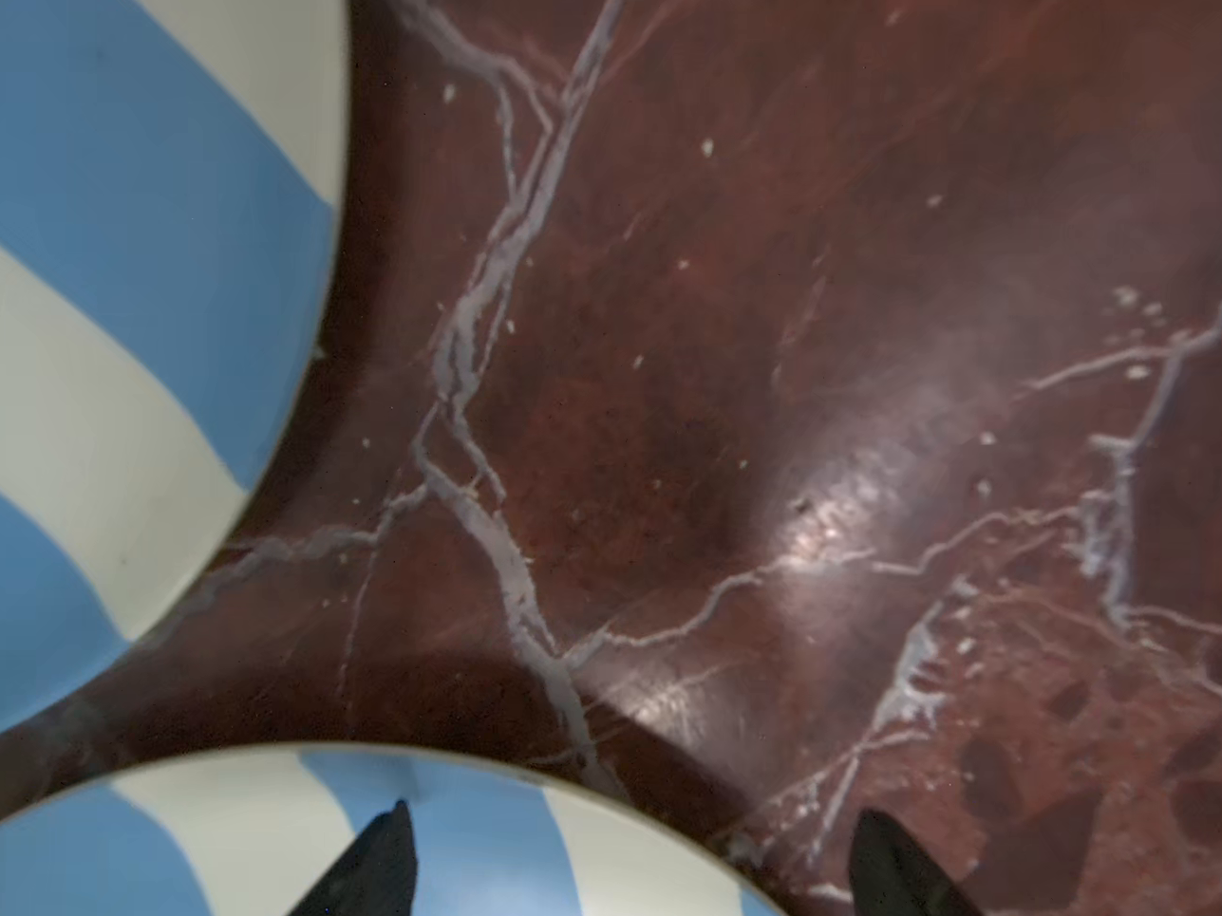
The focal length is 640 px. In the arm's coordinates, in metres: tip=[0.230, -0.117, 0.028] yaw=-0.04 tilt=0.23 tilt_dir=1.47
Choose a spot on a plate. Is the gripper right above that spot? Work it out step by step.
Plate: pixel (39, 112)
Going straight down, the gripper lands at: (618, 755)
Offset right in the image ≈ -0.074 m
Offset up in the image ≈ 0.095 m
Image right, in the arm's axes = (cos(yaw), sin(yaw)) = (cos(-0.04), sin(-0.04)) = (0.999, -0.040)
Image up, in the arm's axes = (-sin(yaw), cos(yaw)) = (0.040, 0.999)
Move = offset right × image right + offset up × image up = -0.074 × (0.999, -0.040) + 0.095 × (0.040, 0.999) = (-0.070, 0.098) m
New position = tip + move = (0.230, -0.117) + (-0.070, 0.098) = (0.160, -0.019) m
Distance to move = √((-0.070)² + 0.098²) = 0.120 m
Lined up (within 0.02 m)? 0.120 ≥ 0.02, so no
